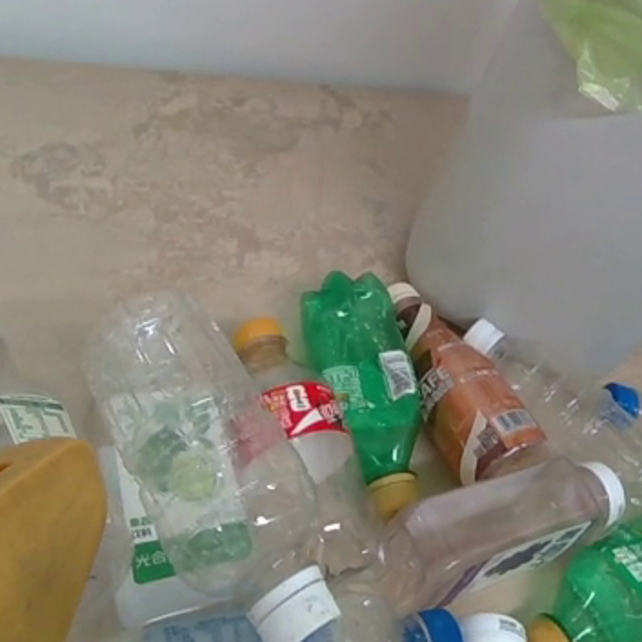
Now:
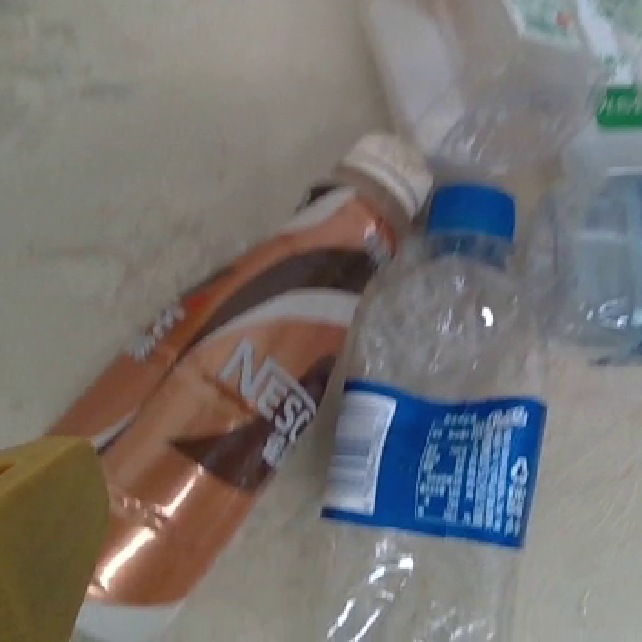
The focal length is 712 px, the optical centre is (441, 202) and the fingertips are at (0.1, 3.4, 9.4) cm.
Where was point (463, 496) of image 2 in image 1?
out of view
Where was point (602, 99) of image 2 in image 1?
[134, 556]
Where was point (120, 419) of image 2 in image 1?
out of view
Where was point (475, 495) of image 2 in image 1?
out of view
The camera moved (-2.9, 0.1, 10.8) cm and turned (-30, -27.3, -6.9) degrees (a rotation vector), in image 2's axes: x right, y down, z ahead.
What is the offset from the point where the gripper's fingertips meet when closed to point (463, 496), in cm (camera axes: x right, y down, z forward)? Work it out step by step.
Same point in image 1: out of view, so can't triangulate
Depth by eye ≈ 19.3 cm
Right of the camera = (x − centre x) × depth / focal length = (463 − 441) × 19.3 / 712 = 0.6 cm
Down from the camera = (y − centre y) × depth / focal length = (496 − 202) × 19.3 / 712 = 8.0 cm
Offset = (right, down, depth) − fingertips = (0.6, 8.0, 19.3) − (0.1, 3.4, 9.4) = (0.5, 4.6, 9.9) cm
Would the fingertips close on that exact spot? no
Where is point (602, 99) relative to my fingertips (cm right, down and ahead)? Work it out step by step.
Same point in image 1: (134, 556)
Lens distortion: small
Corrected for the turn = (134, 556) rotated by (30, 27.3, 6.9) degrees = (495, 128)
Parallax in x = 495 − 602 = -107 px
Pixels from centre = 495 − 441 = 54 px
Depth = (focal length × move right − pixels from centre × move ahead) / parallax = (712 × (-2.9) − 54 × 10.8) / (-107) = (-2064.8 − 583.2) / (-107) = -2648 / (-107) = 24.7 cm
Right of the camera = (x − centre x) × depth / focal length = (602 − 441) × 24.7 / 712 = 5.6 cm
Down from the camera = (y − centre y) × depth / focal length = (99 − 202) × 24.7 / 712 = -3.6 cm
Offset = (right, down, depth) − fingertips = (5.6, -3.6, 24.7) − (0.1, 3.4, 9.4) = (5.5, -7.0, 15.3) cm
Would the fingertips close on that exact spot? no
